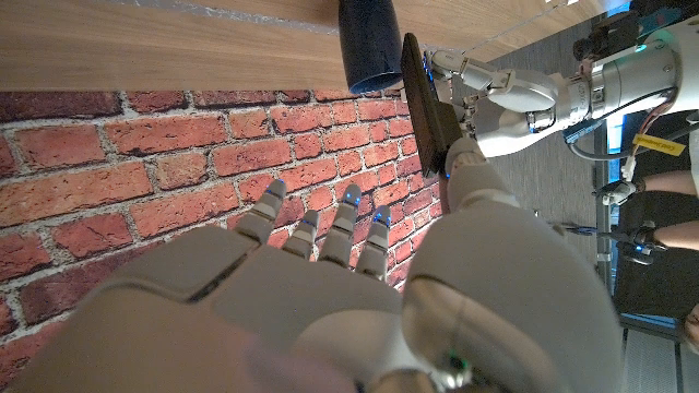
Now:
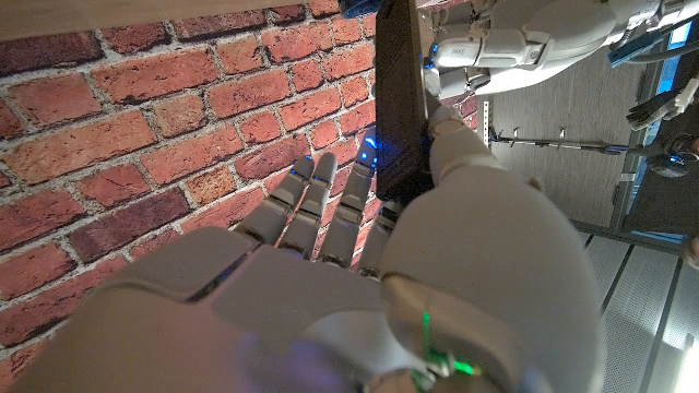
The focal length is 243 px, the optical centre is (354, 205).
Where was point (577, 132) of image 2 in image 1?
[549, 214]
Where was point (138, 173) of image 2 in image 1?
[123, 223]
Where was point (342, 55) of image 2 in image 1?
[339, 132]
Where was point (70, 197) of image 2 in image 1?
[39, 243]
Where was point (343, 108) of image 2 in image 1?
[338, 177]
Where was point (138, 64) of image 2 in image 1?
[151, 123]
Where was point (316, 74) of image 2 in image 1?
[315, 146]
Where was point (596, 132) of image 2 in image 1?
[566, 215]
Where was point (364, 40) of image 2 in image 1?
[359, 123]
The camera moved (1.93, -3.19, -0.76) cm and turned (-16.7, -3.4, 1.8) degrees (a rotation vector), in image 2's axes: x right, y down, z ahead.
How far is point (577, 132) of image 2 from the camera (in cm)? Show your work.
Match in image 1: (549, 214)
Lens distortion: small
Corrected for the turn = (549, 214) rotated by (16.7, 3.4, -1.8) degrees = (581, 133)
Parallax in x = 581 - 577 = 4 px, too small to triangulate
Depth by eye ≈ 154.3 cm
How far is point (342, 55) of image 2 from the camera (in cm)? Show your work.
Match in image 1: (339, 132)
Lens distortion: small, but non-square pixels can throw off triangulation
Depth by eye ≈ 64.9 cm
